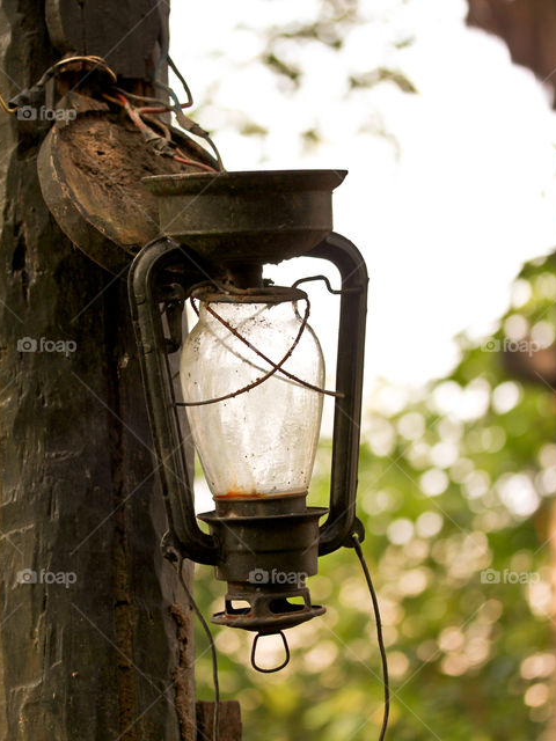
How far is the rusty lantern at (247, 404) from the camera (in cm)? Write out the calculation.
Edge pixels: (259, 172), (259, 635)
True size ≈ 26.3 cm
Size in the image = 635 − 172 = 463 px
Focal length ≈ 5570 px
Distance = focal length × true size ÷ size in the image = 5570 × 26.3 ÷ 463 = 316.4 cm
